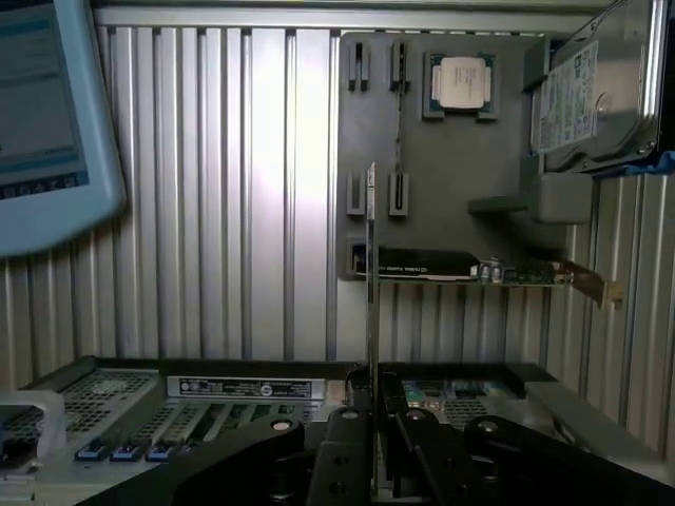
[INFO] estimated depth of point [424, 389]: 0.35 m.
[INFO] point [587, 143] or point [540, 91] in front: Point [587, 143].
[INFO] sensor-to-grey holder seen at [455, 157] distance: 0.36 m.
